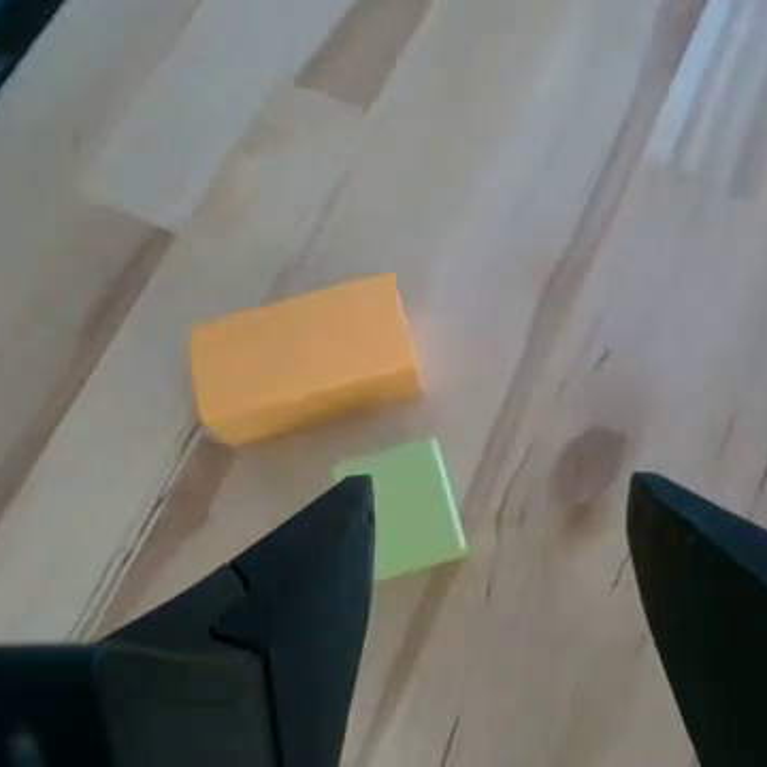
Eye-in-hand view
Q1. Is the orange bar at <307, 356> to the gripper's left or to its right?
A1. Left

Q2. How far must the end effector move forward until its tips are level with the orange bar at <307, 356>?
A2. 8.4 cm

